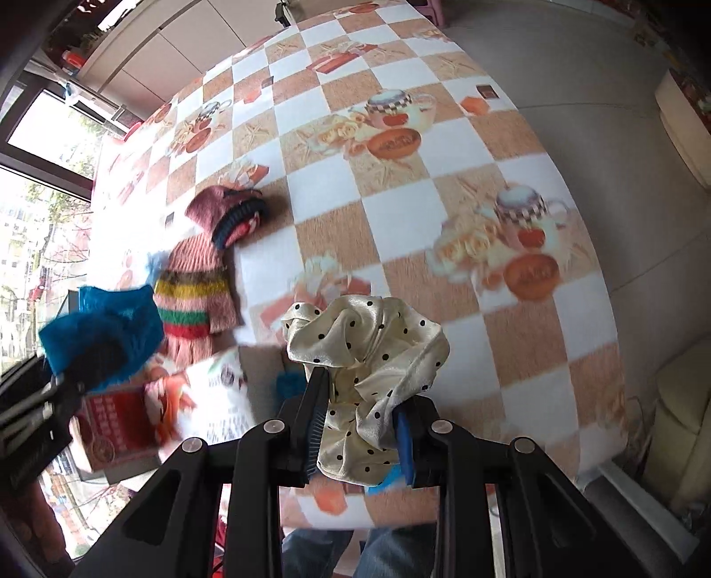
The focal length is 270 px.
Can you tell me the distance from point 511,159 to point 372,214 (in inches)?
5.67

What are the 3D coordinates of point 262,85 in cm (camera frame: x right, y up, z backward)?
(-13.8, 31.3, -28.3)

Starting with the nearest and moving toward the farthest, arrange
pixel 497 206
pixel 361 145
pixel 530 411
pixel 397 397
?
pixel 397 397 → pixel 530 411 → pixel 497 206 → pixel 361 145

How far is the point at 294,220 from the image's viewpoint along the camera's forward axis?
24.3 centimetres

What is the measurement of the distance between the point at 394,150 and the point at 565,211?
0.169 metres

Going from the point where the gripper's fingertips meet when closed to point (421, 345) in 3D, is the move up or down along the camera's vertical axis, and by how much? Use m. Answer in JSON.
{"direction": "up", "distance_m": 0.021}

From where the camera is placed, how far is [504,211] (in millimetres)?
199

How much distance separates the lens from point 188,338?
0.228 metres

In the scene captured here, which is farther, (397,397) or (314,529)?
(314,529)

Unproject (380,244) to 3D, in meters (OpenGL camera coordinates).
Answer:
(0.018, 0.049, -0.222)

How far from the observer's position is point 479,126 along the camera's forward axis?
8.22 inches

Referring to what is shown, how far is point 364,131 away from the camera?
0.237 meters

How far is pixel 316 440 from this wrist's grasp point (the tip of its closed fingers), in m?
0.050

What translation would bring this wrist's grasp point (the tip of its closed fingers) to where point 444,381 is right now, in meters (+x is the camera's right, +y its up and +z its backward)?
(0.065, -0.024, -0.071)

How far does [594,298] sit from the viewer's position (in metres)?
0.171

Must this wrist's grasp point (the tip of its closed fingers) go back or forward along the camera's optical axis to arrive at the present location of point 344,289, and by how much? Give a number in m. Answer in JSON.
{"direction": "forward", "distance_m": 0.096}

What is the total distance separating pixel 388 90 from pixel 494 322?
0.871 feet

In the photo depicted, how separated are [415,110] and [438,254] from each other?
0.161m

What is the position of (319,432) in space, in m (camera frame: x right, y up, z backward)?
(-0.014, -0.045, -0.088)

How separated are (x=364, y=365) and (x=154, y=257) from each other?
0.270 m

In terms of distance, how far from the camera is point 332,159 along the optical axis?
24.2 centimetres

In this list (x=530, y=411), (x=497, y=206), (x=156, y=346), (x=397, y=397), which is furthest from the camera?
(x=497, y=206)

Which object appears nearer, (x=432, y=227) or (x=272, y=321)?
(x=432, y=227)

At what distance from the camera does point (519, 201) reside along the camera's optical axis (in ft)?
0.643

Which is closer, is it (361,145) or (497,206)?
(497,206)

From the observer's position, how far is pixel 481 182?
20.6 cm

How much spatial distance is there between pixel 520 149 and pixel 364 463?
0.918 ft
